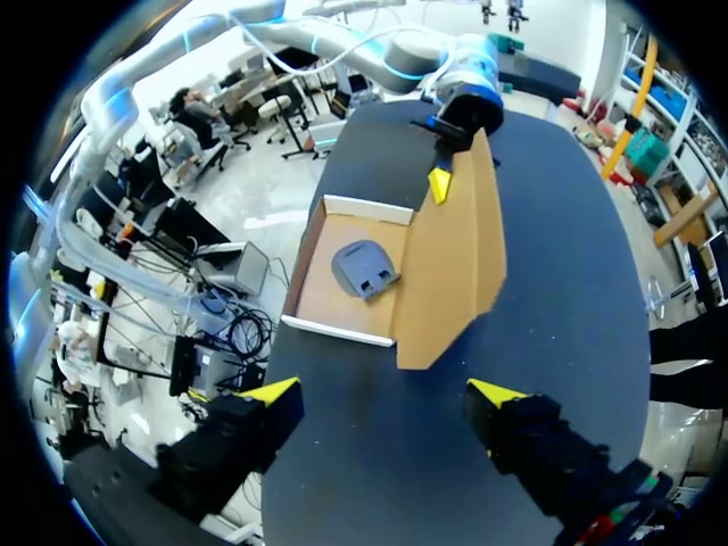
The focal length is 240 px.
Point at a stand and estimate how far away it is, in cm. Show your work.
Location: (364, 270)
Edges: (338, 284), (387, 254)
Size in the image = √((387 − 338)² + (284 − 254)²) = 57 px
True size ≈ 8.3 cm
Depth = focal length × true size / size in the image = 240 × 8.3 / 57 = 34.9 cm
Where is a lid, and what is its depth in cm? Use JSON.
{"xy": [455, 256], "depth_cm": 18.7}
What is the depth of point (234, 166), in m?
1.958
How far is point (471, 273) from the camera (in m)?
0.155
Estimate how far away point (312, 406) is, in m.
0.298
